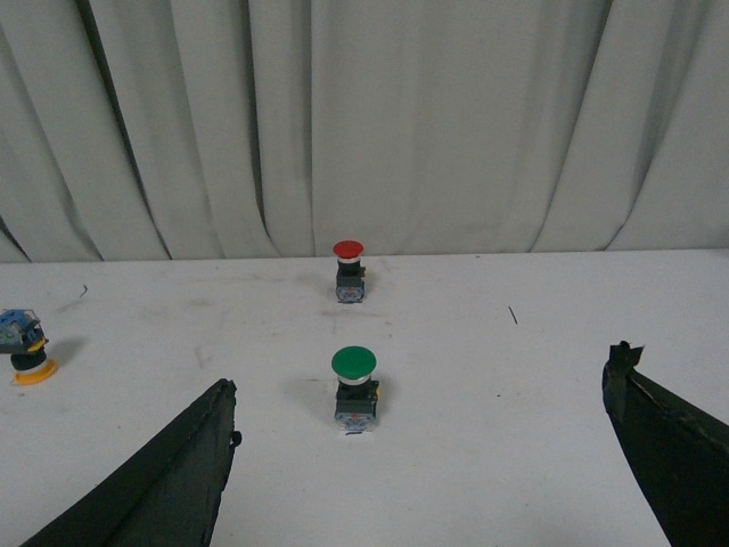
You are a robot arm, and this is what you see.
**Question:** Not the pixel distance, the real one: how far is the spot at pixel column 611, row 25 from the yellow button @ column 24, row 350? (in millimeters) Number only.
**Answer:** 724

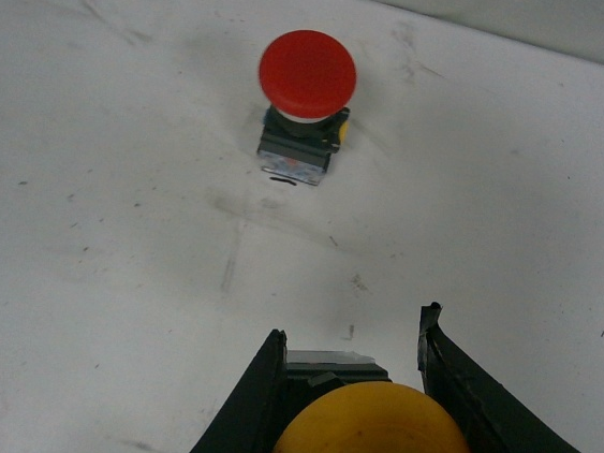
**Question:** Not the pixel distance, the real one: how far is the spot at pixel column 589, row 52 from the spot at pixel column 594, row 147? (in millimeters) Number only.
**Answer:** 61

